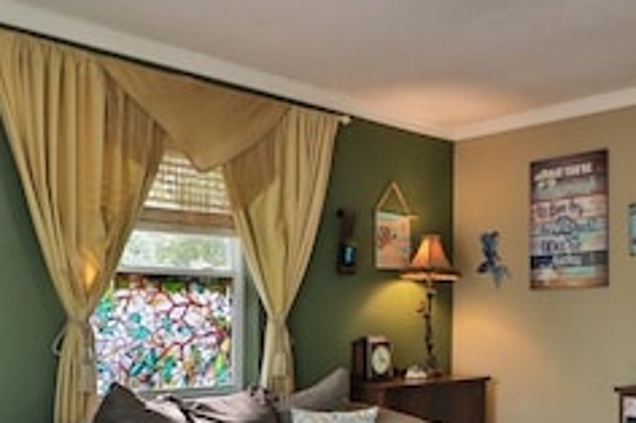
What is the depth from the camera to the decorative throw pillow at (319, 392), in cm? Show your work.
Edge pixels: (281, 408), (348, 369)
Real size parallel to the image plane ≈ 38.4 cm
Size in pixels = sqrt((348 - 281)^2 + (408 - 369)^2) = 78 px
Focal length ≈ 780 px
Distance from the camera = focal length * real size / size in pixels = 780 * 38.4 / 78 = 384.0 cm
